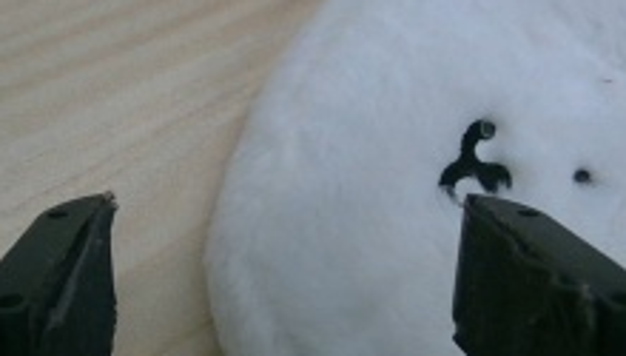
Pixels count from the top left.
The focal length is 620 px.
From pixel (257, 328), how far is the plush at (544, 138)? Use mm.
91 mm.

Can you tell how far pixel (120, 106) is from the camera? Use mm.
135 mm.

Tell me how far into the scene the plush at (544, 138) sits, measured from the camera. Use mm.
168 mm.

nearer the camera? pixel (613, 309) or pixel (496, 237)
Pixel (613, 309).

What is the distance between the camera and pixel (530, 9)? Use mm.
174 mm.

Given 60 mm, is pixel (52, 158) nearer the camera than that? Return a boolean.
False

